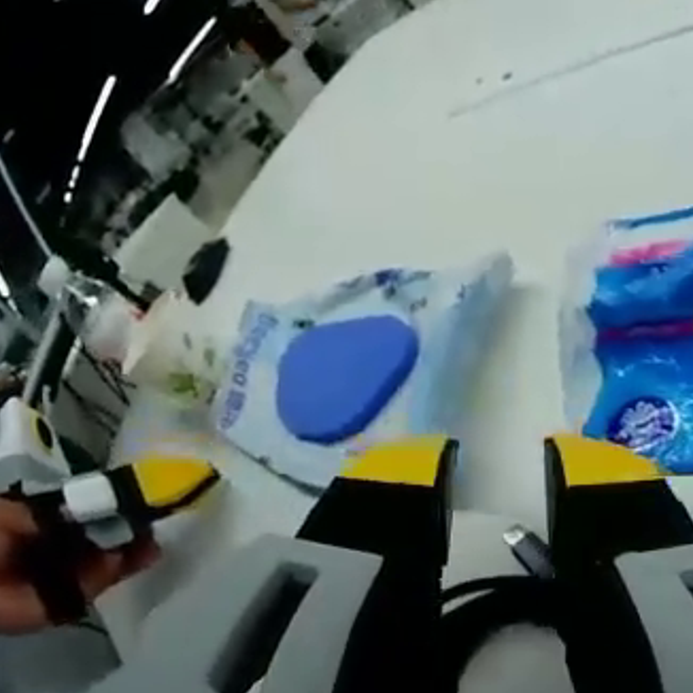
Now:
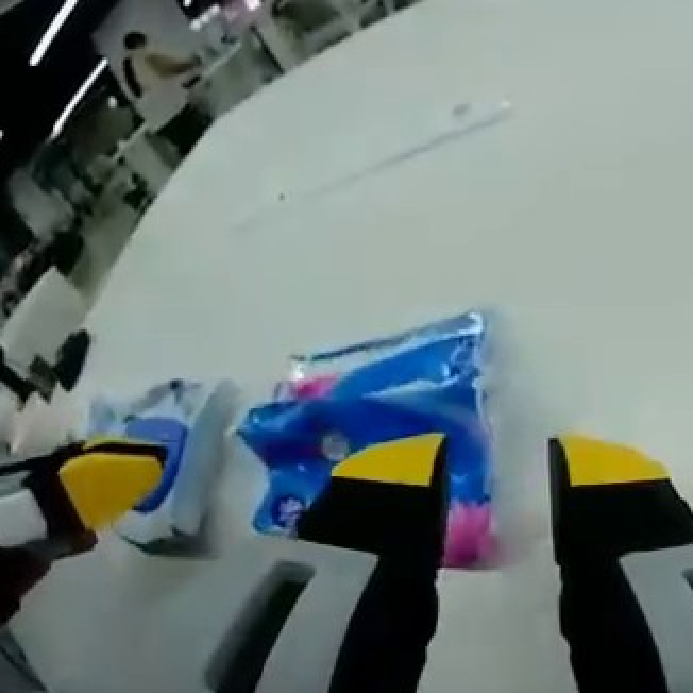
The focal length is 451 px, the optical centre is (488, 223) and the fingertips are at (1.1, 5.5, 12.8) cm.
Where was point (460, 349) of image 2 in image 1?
out of view
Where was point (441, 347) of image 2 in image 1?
out of view
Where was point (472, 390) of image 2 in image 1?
out of view
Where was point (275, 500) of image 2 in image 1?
[617, 406]
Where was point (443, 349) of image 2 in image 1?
out of view
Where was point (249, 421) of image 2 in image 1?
[602, 289]
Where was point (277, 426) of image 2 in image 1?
[655, 290]
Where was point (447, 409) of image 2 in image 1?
out of view
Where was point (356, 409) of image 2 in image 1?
out of view
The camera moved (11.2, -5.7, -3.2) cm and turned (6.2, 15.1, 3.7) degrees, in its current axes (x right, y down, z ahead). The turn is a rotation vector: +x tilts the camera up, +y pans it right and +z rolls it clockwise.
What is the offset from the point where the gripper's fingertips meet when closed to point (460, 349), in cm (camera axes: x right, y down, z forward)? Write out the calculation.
Match in image 1: out of view, so can't triangulate
Depth ~ 18.5 cm
Right of the camera = (x - centre x) * depth / focal length = (460 - 488) * 18.5 / 451 = -1.1 cm
Down from the camera = (y - centre y) * depth / focal length = (349 - 223) * 18.5 / 451 = 5.2 cm
Offset = (right, down, depth) - fingertips = (-1.1, 5.2, 18.5) - (1.1, 5.5, 12.8) = (-2.2, -0.3, 5.7) cm
Between the fingers? no
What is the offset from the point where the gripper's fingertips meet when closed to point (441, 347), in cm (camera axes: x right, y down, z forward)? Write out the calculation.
Match in image 1: out of view, so can't triangulate
Depth ~ 19.4 cm
Right of the camera ~ -2.1 cm
Down from the camera ~ 5.5 cm
Offset = (right, down, depth) - fingertips = (-2.1, 5.5, 19.4) - (1.1, 5.5, 12.8) = (-3.2, 0.0, 6.6) cm
Between the fingers? no
